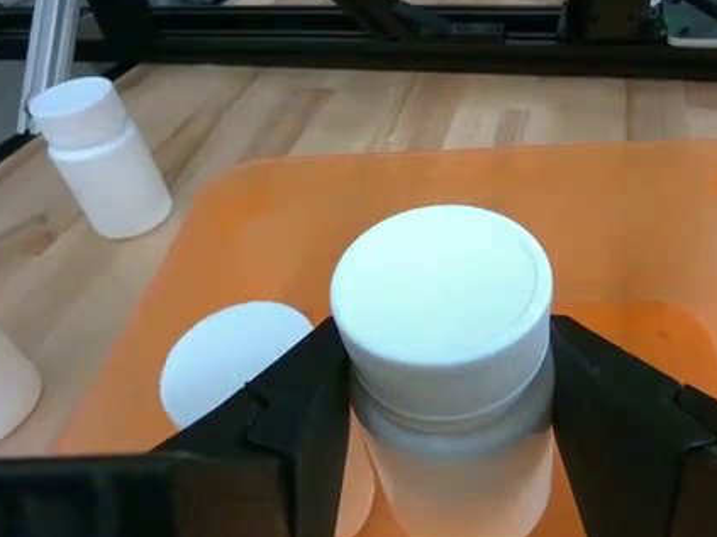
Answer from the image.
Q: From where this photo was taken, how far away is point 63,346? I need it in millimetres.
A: approx. 239 mm
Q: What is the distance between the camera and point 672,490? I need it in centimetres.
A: approx. 6.2 cm
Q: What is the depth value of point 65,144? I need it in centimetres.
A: approx. 25.0 cm
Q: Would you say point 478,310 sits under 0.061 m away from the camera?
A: nope
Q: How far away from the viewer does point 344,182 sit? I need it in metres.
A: approx. 0.195 m
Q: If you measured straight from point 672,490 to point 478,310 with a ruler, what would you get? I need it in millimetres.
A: approx. 43 mm
